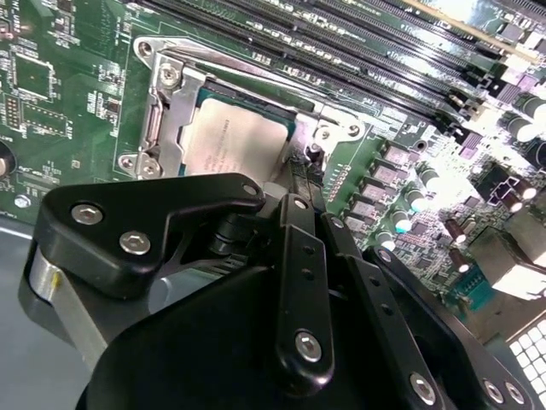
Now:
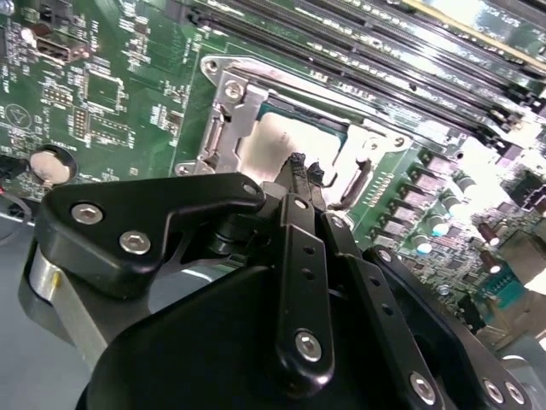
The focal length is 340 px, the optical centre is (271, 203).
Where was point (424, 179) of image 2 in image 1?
[382, 171]
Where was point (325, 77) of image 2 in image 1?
[268, 59]
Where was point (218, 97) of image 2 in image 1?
[154, 82]
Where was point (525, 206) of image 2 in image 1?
[491, 200]
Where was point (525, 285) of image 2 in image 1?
[494, 286]
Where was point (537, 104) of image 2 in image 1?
[495, 87]
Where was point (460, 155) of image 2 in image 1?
[420, 145]
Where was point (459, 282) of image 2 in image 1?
[429, 282]
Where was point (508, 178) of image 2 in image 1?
[475, 170]
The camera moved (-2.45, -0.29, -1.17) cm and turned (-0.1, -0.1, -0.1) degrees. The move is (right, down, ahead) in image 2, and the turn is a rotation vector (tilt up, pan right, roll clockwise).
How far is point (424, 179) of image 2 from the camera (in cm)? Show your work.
Match in image 1: (382, 171)
Lens distortion: small
Corrected for the turn = (382, 171) rotated by (0.1, 0.1, 0.1) degrees = (383, 171)
Shift in x = 383 - 424 = -41 px
Pixels from centre = 383 - 271 = 112 px
Depth = (focal length * move right - pixels from centre * move ahead) / shift = (340 * (-2.45) - 112 * (-1.17)) / (-41) = (-833 - (-131.04)) / (-41) = -701.96 / (-41) = 17.1 cm
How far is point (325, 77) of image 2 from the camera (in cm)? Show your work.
Match in image 1: (268, 59)
Lens distortion: small
Corrected for the turn = (268, 59) rotated by (0.1, 0.1, 0.1) degrees = (269, 58)
Shift in x = 269 - 325 = -56 px
Pixels from centre = 269 - 271 = -2 px
Depth = (focal length * move right - pixels from centre * move ahead) / shift = (340 * (-2.45) - (-2) * (-1.17)) / (-56) = (-833 - 2.34) / (-56) = -835.34 / (-56) = 14.9 cm
